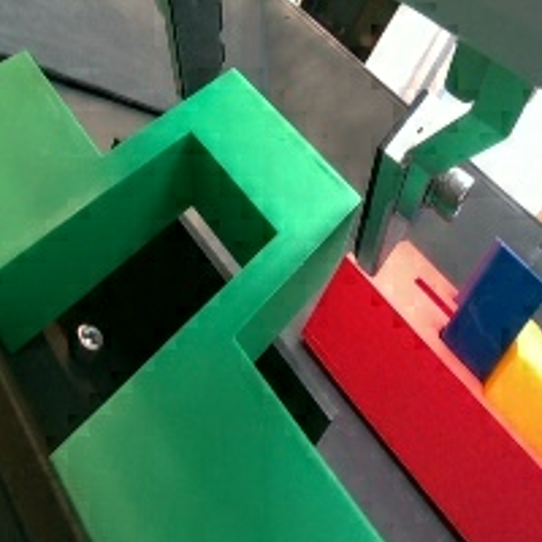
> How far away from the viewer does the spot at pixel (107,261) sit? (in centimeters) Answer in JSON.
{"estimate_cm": 13.8}
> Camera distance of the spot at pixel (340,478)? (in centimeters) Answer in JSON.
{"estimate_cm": 21.1}
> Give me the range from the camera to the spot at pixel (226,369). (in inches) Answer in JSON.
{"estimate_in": 4.1}
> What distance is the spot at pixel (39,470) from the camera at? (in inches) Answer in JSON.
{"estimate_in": 3.2}
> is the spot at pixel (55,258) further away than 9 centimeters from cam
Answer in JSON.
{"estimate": true}
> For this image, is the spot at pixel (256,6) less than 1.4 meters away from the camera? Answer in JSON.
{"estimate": true}
